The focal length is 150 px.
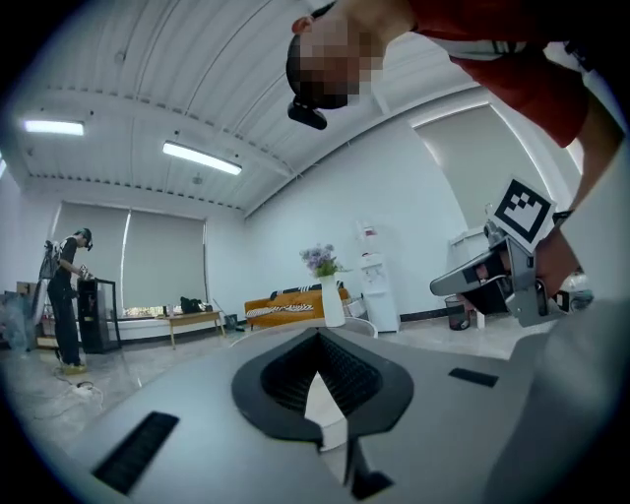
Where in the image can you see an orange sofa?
(295, 307)

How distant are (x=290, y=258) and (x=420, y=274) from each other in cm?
208.5

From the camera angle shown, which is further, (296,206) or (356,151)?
(296,206)

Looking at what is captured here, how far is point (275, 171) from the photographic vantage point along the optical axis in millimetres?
2667

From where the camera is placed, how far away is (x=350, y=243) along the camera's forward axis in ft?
6.714

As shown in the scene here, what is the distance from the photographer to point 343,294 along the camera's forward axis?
1.945 meters

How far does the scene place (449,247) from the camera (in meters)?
1.315

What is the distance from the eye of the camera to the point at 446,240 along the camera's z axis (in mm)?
1337

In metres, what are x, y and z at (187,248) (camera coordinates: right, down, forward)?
(-2.719, -0.080, 2.606)

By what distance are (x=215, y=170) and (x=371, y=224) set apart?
281.1 centimetres

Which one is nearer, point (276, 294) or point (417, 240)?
point (417, 240)

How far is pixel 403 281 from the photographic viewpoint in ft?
5.295

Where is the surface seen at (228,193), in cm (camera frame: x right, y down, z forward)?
(-193.1, -132.6, 294.2)

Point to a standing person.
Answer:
(67, 295)

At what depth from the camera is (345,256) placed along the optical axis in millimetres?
2092

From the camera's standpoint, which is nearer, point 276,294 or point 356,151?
point 356,151

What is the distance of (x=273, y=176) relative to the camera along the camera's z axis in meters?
2.786

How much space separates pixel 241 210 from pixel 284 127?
2.539 meters

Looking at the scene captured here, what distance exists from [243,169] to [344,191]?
6.216ft

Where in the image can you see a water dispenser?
[374, 276]
